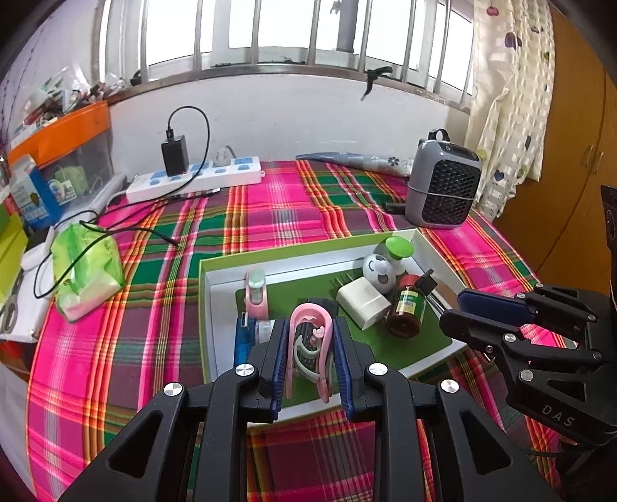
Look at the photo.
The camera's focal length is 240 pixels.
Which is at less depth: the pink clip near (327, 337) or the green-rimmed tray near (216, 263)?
pink clip
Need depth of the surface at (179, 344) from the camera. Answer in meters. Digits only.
0.175
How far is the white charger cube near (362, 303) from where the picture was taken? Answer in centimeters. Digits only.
19.6
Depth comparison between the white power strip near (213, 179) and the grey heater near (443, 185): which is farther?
white power strip
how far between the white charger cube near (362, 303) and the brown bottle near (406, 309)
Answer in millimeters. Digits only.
38
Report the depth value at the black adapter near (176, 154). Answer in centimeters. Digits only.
32.6
